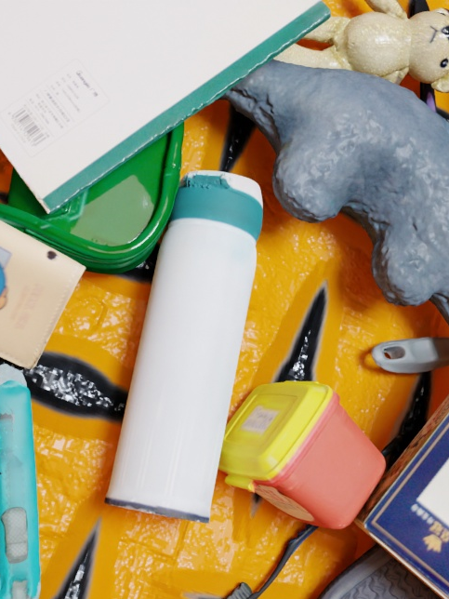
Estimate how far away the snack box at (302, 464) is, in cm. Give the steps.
Opposite edges: (235, 411), (377, 484)
Physical size across the line of sight ≈ 10.3 cm
Apparent size = √((377 − 235)² + (484 − 411)²) = 160 px
Focal length ≈ 850 px
Distance from the camera = focal length × physical size / apparent size = 850 × 10.3 / 160 = 54.7 cm
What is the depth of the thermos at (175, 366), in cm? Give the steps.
Opposite edges: (223, 171), (155, 513)
Physical size across the line of sight ≈ 22.5 cm
Apparent size = √((223 − 155)² + (513 − 171)²) = 349 px
Distance from the camera = focal length × physical size / apparent size = 850 × 22.5 / 349 = 54.8 cm
